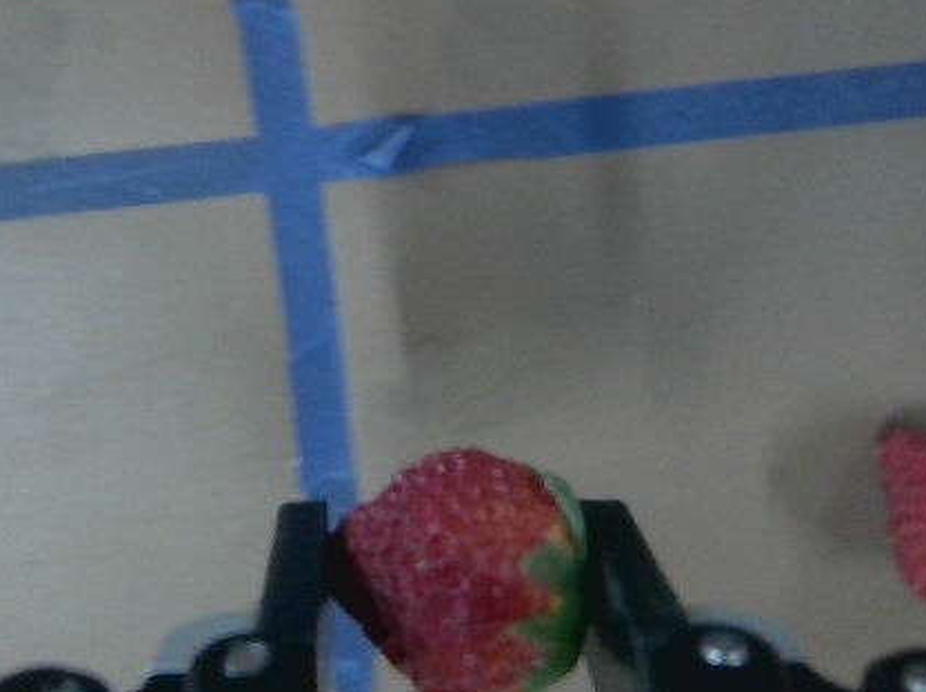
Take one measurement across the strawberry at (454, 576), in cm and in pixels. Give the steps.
Actual size ≈ 3.3 cm
Endpoints: (331, 576), (580, 576)
Apparent size = 580 − 331 = 249 px
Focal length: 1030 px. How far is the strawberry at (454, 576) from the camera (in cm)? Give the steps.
Distance = focal length × actual size / apparent size = 1030 × 3.3 / 249 = 13.7 cm
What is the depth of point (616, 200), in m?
0.18
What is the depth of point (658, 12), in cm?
17.6
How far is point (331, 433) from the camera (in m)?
0.19
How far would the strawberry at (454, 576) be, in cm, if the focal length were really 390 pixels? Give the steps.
Distance = focal length × actual size / apparent size = 390 × 3.3 / 249 = 5.2 cm
